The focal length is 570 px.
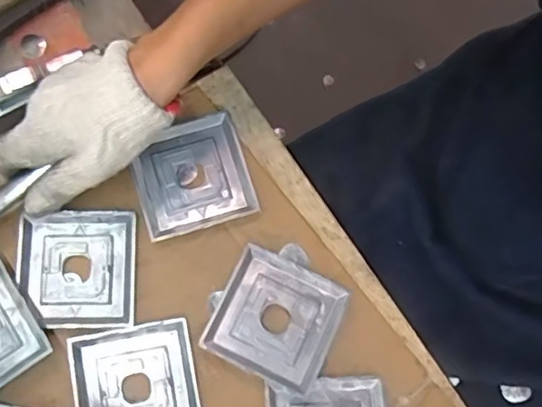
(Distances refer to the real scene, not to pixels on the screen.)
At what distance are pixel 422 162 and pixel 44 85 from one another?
1.006 ft

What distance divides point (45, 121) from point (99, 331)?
0.524 ft

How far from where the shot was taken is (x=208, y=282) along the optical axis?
1.451 ft

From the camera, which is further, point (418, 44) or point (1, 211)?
point (418, 44)

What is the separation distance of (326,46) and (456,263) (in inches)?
34.63

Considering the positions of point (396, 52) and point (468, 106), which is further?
point (396, 52)

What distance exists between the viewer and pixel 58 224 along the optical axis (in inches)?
17.15

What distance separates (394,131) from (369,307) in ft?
0.545

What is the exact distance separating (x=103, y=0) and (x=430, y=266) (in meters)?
0.369

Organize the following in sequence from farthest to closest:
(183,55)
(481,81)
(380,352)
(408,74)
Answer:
(408,74)
(481,81)
(380,352)
(183,55)

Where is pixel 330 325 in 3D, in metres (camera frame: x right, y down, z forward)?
(0.045, 0.094, 0.441)

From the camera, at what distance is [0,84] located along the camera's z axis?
0.425 meters

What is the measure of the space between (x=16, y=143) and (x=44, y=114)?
0.097 feet

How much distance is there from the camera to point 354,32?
4.169 feet

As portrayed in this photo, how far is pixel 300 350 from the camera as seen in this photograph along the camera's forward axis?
1.417 feet

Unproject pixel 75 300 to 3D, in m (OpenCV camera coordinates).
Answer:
(-0.151, 0.075, 0.426)

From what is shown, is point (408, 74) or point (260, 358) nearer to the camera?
point (260, 358)

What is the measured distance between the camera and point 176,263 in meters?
0.442

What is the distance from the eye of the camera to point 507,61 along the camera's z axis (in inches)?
19.54

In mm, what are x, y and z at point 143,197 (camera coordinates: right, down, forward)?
(-103, -5, 453)

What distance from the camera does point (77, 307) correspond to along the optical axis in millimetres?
425

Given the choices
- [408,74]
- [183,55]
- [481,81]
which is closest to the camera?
[183,55]

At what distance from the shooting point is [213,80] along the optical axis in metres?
0.485
